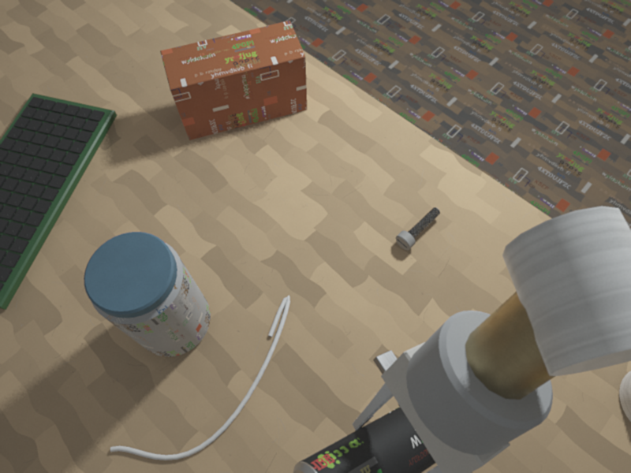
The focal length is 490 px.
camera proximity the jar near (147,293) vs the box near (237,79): the jar
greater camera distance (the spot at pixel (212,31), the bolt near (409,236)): the spot at pixel (212,31)
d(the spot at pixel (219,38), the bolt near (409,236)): 35 centimeters
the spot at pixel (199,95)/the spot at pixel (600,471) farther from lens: the spot at pixel (199,95)
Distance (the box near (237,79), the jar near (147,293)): 32 centimeters
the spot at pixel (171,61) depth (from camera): 61 centimeters
